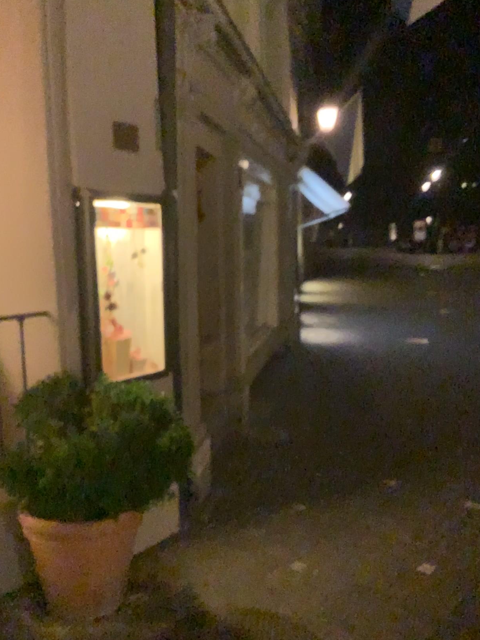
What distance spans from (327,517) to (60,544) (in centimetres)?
186

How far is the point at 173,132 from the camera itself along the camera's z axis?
11.6ft

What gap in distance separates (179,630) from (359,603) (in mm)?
853

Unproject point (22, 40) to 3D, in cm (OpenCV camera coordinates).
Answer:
(-107, -137, 311)

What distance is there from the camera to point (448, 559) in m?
3.47

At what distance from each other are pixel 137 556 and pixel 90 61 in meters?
2.55

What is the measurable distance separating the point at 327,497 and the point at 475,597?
55.2 inches

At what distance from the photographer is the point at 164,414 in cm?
281

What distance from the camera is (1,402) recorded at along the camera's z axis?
349cm

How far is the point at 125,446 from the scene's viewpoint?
100 inches

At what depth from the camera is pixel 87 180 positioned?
124 inches

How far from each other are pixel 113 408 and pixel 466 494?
9.14 ft

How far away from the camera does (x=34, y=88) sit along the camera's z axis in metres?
3.11

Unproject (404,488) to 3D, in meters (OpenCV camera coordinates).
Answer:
(1.16, 1.19, 4.51)

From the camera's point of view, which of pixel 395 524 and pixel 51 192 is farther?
pixel 395 524

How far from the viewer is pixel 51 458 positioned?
8.04 ft

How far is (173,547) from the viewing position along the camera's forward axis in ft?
11.8

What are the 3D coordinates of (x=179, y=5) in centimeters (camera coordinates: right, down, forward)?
(-34, -176, 355)

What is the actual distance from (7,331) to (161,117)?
4.62ft
